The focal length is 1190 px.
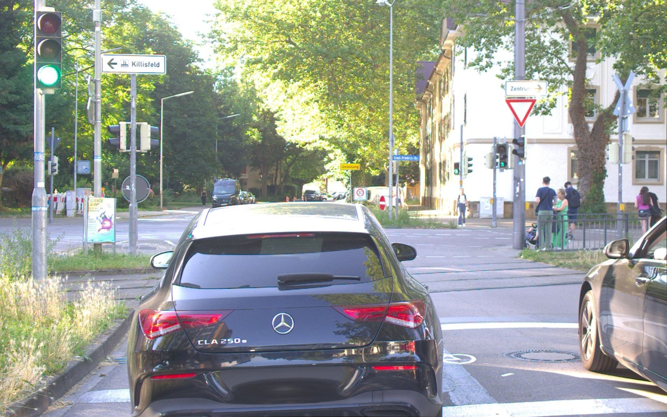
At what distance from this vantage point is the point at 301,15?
61.9 metres

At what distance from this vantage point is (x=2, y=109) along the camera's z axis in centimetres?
5996

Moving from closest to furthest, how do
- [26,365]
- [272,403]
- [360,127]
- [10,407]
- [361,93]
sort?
[272,403] < [10,407] < [26,365] < [361,93] < [360,127]

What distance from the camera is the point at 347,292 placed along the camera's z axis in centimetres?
605

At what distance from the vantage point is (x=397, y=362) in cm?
592

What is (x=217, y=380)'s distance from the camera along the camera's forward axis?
5.93m

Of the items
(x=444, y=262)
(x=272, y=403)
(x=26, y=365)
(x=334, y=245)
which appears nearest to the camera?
(x=272, y=403)

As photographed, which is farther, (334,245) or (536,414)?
(536,414)

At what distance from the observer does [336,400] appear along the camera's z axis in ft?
19.4

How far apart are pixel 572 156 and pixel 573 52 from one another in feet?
36.4

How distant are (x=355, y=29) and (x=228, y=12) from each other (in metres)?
7.83

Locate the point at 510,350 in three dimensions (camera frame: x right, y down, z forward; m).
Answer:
(1.66, 1.35, 11.02)

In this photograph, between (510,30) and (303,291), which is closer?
(303,291)

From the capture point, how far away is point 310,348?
19.4 ft

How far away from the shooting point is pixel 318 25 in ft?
203

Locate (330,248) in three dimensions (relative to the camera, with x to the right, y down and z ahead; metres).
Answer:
(0.00, 0.23, 6.14)

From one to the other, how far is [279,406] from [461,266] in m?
18.8

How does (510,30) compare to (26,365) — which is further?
(510,30)

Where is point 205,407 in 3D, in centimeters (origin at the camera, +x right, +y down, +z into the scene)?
(-63, 101, 594)

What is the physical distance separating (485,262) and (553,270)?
2.66 meters

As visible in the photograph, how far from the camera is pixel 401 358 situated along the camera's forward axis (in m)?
5.95

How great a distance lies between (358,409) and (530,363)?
4599 millimetres

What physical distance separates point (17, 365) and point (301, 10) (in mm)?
53738
